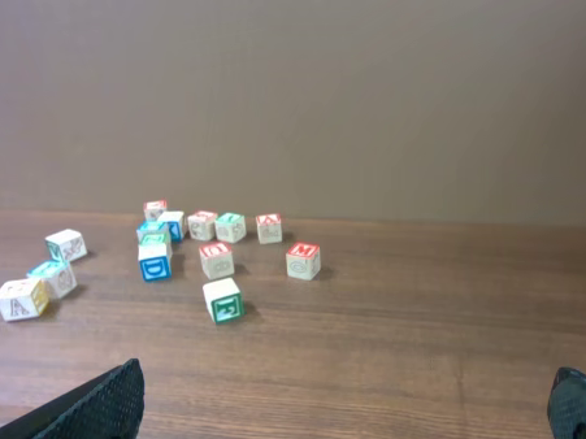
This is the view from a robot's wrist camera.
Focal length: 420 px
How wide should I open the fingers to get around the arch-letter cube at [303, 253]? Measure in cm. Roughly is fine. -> 4 cm
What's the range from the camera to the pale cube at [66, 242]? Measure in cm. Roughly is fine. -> 52 cm
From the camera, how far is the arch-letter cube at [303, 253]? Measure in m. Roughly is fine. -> 0.48 m
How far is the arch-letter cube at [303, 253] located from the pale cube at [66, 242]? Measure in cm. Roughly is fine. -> 30 cm
